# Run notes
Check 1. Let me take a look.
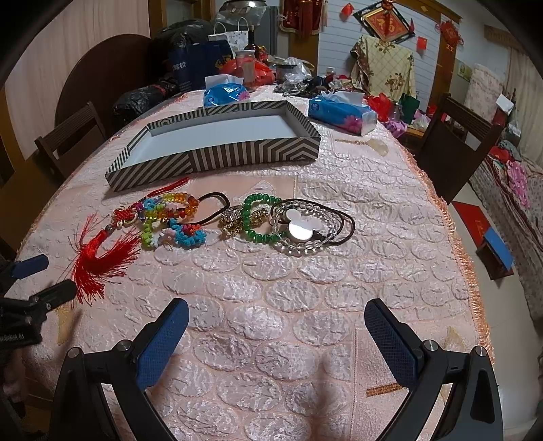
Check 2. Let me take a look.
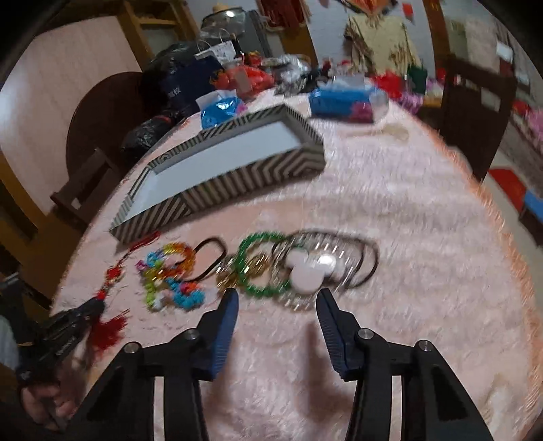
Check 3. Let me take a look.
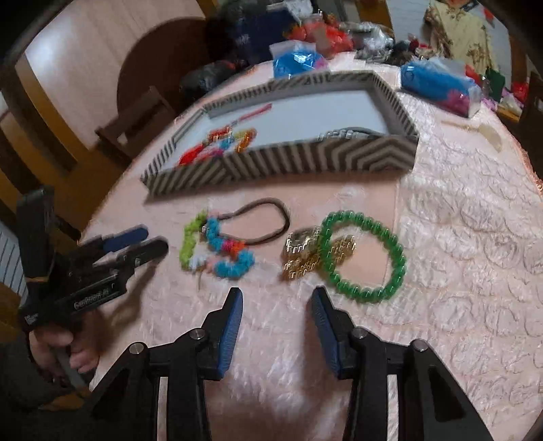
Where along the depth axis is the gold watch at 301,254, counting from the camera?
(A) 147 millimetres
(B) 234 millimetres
A
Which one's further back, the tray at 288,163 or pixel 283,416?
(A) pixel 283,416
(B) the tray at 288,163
B
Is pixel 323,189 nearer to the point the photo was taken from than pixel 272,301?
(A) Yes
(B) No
B
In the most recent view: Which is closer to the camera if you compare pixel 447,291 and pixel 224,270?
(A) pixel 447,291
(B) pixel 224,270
A
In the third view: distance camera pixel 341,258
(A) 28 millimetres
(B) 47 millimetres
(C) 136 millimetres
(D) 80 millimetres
C
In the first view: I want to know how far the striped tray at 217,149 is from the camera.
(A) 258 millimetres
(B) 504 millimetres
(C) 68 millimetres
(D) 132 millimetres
A
